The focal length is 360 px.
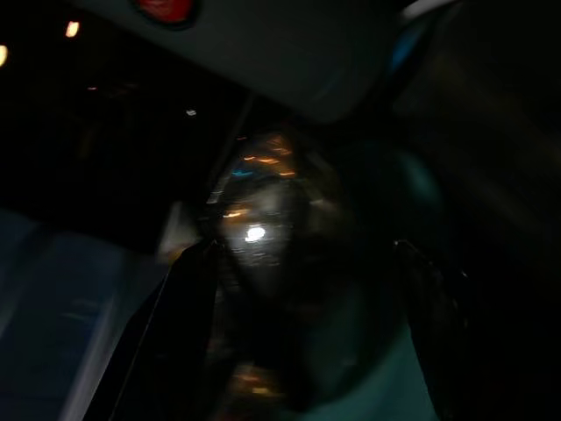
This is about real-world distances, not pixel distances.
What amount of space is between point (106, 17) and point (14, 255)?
10.95 inches

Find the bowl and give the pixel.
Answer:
(271, 227)

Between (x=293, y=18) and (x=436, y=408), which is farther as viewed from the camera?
(x=293, y=18)

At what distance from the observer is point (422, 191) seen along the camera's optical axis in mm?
175

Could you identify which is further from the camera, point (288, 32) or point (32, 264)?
point (32, 264)

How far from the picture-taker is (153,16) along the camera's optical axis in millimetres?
222

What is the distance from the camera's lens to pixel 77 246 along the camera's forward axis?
42.5 cm

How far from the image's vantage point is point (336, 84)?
268 millimetres

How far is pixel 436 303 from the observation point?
78mm

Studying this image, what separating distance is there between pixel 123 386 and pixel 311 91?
0.242 metres

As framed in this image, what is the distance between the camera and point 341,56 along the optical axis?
26.1 centimetres

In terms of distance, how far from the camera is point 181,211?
1.450ft

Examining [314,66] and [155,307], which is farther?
[314,66]

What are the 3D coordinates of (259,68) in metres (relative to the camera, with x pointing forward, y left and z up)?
(0.253, 0.018, 0.101)

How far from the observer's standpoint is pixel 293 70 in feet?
0.841

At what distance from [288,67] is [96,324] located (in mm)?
303

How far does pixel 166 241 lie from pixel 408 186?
0.304 meters

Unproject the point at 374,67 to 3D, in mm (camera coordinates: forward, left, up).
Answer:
(267, -68, 108)
